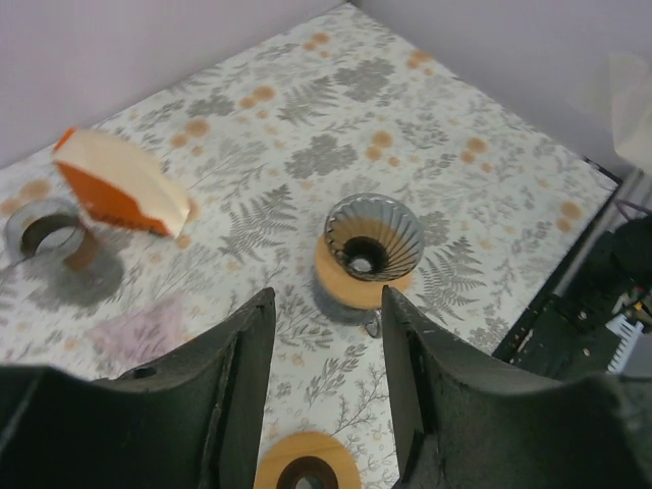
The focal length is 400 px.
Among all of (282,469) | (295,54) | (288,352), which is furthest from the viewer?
(295,54)

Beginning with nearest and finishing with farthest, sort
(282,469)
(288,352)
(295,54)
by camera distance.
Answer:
(282,469), (288,352), (295,54)

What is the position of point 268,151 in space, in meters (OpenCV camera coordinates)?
(-0.109, -0.161, 0.680)

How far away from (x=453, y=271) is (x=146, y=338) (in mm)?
442

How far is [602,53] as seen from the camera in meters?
0.699

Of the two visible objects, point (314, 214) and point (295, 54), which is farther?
point (295, 54)

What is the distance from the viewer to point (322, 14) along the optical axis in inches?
35.45

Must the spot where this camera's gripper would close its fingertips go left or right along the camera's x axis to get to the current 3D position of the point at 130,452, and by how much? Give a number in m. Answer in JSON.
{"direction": "left", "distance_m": 0.023}

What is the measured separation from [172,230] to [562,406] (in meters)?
0.590

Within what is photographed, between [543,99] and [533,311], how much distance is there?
1.547 feet

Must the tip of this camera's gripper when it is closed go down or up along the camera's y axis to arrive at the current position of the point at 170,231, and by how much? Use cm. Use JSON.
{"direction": "up", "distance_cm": 3.9}

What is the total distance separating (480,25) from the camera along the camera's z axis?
2.654 ft

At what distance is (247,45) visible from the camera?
81.4cm

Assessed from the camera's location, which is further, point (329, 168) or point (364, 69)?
point (364, 69)

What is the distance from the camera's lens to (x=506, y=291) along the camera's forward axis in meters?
0.604

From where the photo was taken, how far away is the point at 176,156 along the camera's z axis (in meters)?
0.652

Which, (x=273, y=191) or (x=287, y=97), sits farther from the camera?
(x=287, y=97)

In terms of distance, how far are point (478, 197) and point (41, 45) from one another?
692 millimetres

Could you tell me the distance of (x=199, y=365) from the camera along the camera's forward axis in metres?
0.078

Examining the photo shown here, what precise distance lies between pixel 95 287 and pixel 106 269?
0.086ft

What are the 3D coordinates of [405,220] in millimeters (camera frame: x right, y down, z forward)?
(85, -29, 460)

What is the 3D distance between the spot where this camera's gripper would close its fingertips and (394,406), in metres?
0.046

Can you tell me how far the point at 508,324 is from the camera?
57.7cm

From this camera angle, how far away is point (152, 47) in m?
0.662

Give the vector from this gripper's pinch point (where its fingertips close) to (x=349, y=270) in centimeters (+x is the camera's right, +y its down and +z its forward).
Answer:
(2.0, 0.6, 26.6)

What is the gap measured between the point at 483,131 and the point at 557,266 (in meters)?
0.295

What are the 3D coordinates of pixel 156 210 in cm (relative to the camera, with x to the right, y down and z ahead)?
(-24.1, -4.8, 54.5)
